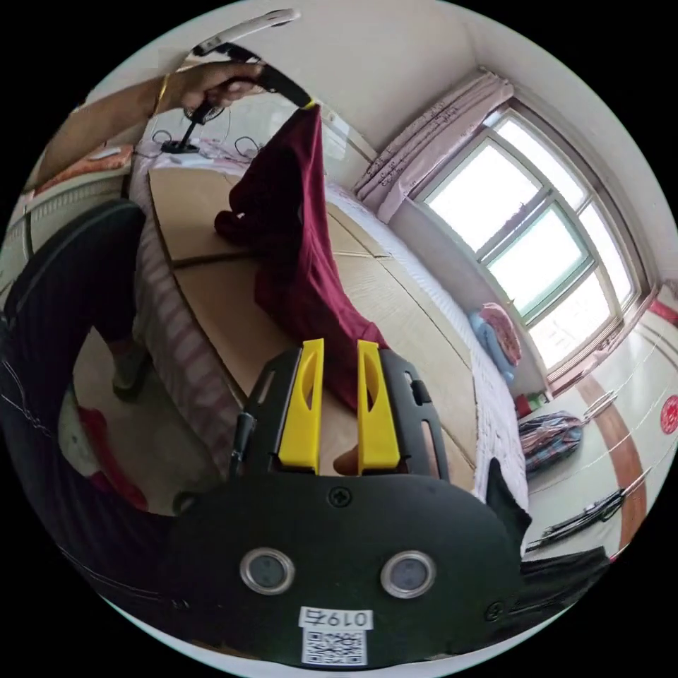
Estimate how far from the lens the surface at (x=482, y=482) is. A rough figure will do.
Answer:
Its depth is about 37 centimetres.
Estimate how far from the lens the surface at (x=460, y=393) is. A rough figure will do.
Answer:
Its depth is about 52 centimetres.
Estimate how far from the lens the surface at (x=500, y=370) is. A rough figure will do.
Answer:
Its depth is about 140 centimetres.
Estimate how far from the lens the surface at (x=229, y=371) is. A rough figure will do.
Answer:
Its depth is about 18 centimetres.
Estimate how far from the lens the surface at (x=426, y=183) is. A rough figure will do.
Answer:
Its depth is about 168 centimetres.
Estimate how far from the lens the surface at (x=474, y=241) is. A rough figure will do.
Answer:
Its depth is about 175 centimetres.
